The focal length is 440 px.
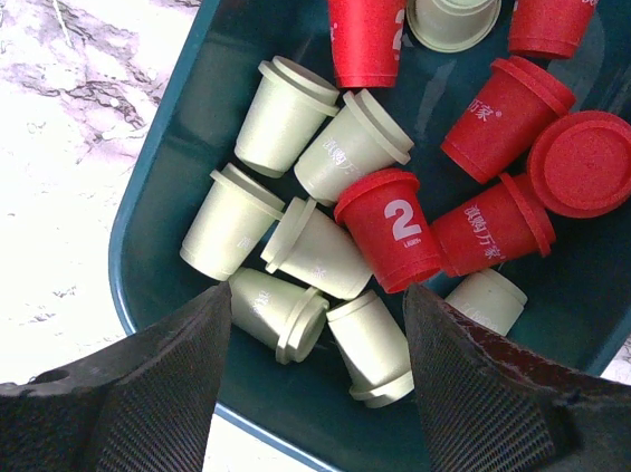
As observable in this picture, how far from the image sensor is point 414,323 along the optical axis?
129mm

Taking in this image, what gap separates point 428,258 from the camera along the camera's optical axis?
161mm

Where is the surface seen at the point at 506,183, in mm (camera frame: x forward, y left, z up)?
(164, -72, 20)

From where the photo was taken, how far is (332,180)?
0.174 m

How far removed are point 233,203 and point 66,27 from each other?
0.430ft

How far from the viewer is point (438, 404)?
0.102 metres

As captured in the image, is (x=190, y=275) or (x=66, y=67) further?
(x=66, y=67)

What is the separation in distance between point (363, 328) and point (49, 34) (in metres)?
0.207

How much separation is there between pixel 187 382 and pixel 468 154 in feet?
0.425

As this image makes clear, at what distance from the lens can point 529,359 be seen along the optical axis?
83 mm

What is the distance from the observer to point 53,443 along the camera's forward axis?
5.2 centimetres

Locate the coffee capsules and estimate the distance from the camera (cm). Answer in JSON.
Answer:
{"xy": [300, 243], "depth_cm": 17.7}

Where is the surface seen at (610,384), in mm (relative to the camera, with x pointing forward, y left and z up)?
(68, -47, -24)

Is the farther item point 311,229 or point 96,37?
point 96,37

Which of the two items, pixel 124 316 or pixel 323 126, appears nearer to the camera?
pixel 124 316

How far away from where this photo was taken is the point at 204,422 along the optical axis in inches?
4.42

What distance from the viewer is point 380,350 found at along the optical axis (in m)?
0.179

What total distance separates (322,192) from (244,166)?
0.041m
